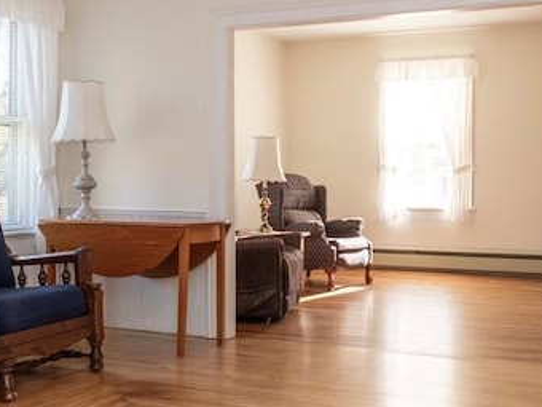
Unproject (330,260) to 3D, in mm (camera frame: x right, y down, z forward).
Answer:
(506, 487, 6633)

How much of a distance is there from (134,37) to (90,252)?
1.56m

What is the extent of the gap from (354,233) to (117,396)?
4.01 meters

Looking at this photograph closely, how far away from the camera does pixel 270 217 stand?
269 inches

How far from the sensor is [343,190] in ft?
27.5

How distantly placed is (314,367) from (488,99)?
4791mm

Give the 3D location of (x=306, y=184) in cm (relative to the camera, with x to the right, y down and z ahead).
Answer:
(33, -18, 726)

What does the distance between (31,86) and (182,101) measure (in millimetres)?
919

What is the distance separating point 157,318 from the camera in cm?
476

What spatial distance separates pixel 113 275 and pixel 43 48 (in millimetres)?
1520

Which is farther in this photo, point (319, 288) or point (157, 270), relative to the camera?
point (319, 288)

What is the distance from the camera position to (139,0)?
4.79 metres

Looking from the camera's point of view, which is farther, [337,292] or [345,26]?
[345,26]

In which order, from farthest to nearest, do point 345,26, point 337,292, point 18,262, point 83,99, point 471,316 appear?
point 345,26
point 337,292
point 471,316
point 83,99
point 18,262

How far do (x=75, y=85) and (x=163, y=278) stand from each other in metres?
1.24

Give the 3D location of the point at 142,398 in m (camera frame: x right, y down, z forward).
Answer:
(-0.54, 0.82, 3.30)

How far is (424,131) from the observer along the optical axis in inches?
317

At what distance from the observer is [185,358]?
406 centimetres

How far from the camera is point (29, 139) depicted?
4.75 m

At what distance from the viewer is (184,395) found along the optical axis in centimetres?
335

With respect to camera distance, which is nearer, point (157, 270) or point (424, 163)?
point (157, 270)

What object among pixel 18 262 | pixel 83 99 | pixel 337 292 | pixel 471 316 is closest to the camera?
pixel 18 262

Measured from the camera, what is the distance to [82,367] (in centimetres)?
387
